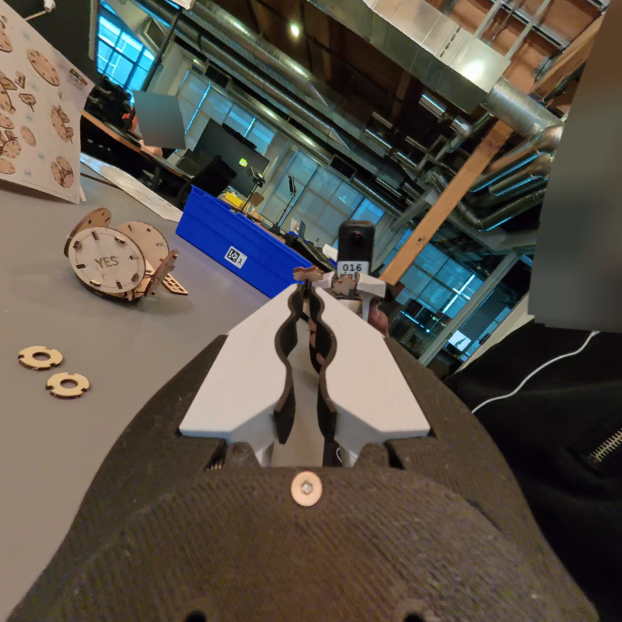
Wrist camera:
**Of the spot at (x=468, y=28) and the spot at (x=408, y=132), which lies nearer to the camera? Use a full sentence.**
Of the spot at (x=408, y=132) and the spot at (x=468, y=28), the one nearer the lens is the spot at (x=468, y=28).

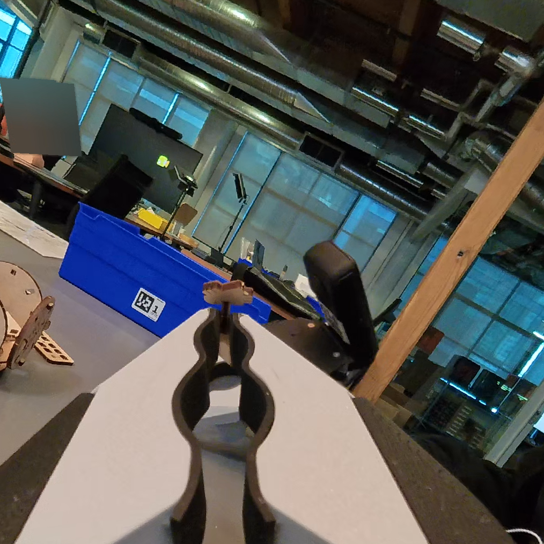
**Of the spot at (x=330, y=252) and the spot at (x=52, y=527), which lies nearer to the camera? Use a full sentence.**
Of the spot at (x=52, y=527) and the spot at (x=330, y=252), the one nearer the lens is the spot at (x=52, y=527).

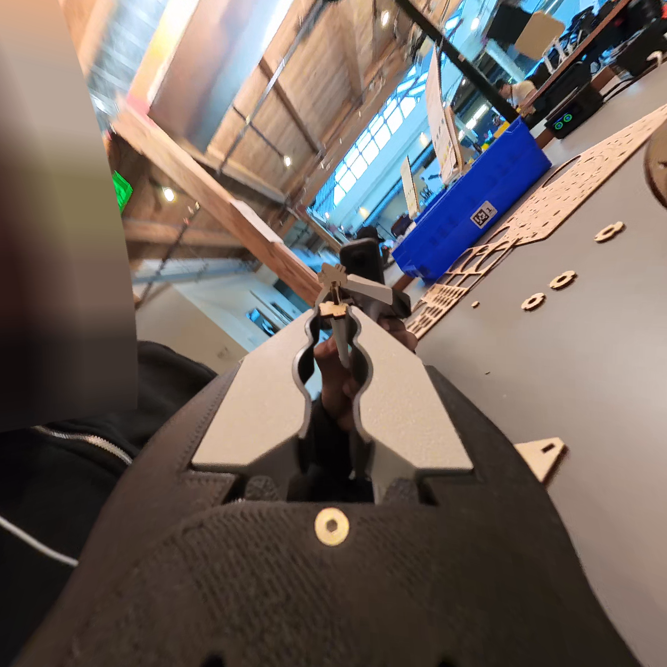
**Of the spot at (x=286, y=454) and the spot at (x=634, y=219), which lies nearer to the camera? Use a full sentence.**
Of the spot at (x=634, y=219) and the spot at (x=286, y=454), the one nearer the lens is the spot at (x=286, y=454).

